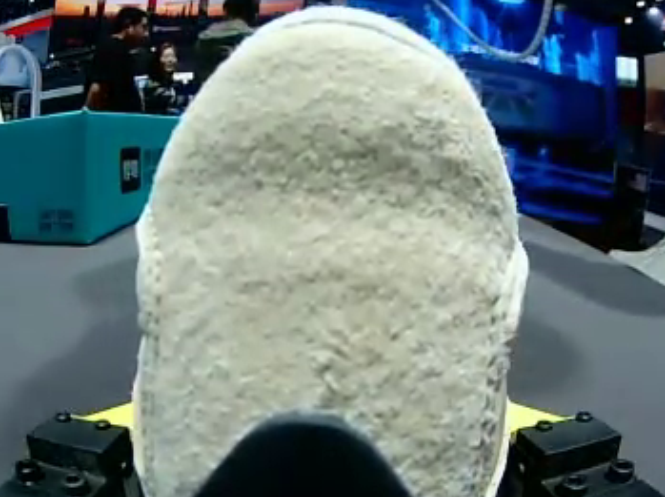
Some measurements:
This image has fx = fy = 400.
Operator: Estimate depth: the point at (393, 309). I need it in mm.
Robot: About 61 mm
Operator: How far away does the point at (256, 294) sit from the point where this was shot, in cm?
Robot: About 6.2 cm
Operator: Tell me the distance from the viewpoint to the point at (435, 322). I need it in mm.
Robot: About 61 mm
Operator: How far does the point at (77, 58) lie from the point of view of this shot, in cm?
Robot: About 409.4 cm
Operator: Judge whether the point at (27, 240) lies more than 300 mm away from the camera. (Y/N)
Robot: Y
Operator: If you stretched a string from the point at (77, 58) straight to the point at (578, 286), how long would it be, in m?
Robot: About 5.802 m
